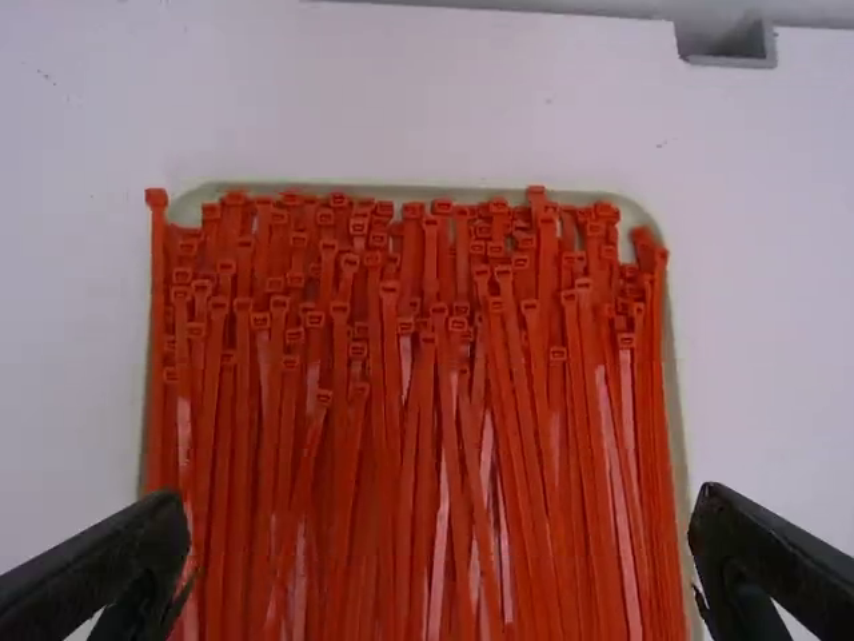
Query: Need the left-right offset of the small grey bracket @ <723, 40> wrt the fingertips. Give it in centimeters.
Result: 18.6 centimetres right
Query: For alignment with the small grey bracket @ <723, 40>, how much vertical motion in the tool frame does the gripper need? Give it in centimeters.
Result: 9.1 centimetres up
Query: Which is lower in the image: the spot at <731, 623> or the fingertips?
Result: the spot at <731, 623>
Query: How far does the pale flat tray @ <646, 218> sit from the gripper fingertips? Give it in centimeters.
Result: 23.8 centimetres
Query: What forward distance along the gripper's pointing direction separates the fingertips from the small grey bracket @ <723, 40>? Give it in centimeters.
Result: 31.5 centimetres
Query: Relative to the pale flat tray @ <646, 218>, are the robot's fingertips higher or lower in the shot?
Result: lower
